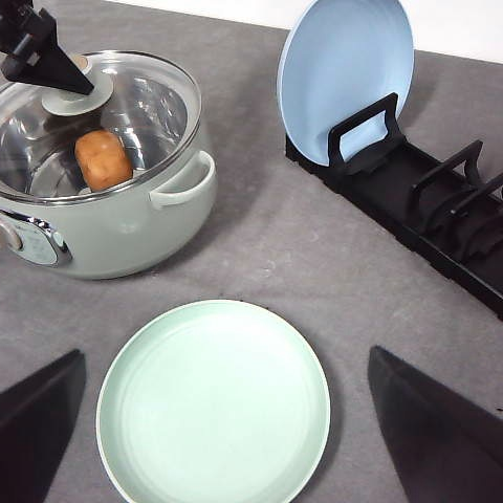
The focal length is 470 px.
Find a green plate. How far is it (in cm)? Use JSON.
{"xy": [213, 402], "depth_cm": 42.7}
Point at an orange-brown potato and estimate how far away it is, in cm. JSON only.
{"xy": [102, 158], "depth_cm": 50.7}
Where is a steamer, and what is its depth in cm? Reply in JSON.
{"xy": [123, 225], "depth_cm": 44.5}
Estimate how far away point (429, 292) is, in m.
0.48
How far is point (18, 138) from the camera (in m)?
0.52
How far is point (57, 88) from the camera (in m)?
0.44
